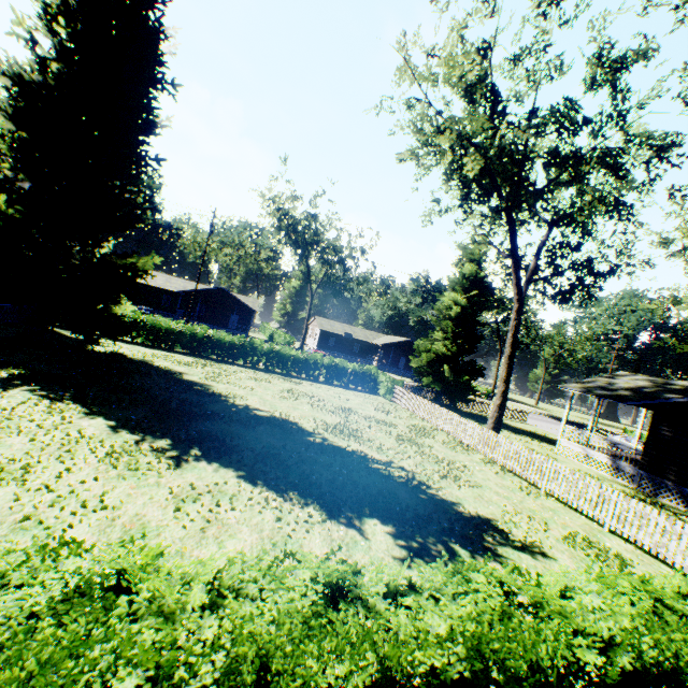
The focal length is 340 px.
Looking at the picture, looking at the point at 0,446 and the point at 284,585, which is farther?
the point at 0,446

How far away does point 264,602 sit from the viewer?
2.96 m

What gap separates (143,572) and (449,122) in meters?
20.1

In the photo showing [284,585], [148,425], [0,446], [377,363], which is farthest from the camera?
[377,363]

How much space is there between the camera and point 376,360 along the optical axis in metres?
60.9

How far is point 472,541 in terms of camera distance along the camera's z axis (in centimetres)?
845

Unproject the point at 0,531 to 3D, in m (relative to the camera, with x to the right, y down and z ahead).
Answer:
(-5.09, 2.78, 5.10)

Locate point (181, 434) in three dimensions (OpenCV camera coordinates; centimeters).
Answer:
(-490, 273, 1035)

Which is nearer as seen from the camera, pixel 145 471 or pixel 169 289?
pixel 145 471

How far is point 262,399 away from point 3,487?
11.5 metres

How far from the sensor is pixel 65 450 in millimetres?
7691

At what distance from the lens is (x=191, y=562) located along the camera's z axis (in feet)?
9.93

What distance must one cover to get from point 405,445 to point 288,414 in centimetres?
547

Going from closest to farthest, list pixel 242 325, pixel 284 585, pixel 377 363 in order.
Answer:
1. pixel 284 585
2. pixel 242 325
3. pixel 377 363

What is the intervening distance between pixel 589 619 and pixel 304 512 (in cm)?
545

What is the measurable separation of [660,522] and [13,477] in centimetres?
1611

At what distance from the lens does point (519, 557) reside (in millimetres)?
8250

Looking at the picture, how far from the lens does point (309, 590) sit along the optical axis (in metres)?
3.10

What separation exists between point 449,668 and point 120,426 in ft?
33.1

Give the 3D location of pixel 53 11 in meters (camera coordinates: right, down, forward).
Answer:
(-12.61, -14.43, 14.92)

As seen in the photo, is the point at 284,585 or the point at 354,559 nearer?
the point at 284,585

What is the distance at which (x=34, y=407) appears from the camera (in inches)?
378

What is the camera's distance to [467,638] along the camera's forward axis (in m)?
3.05
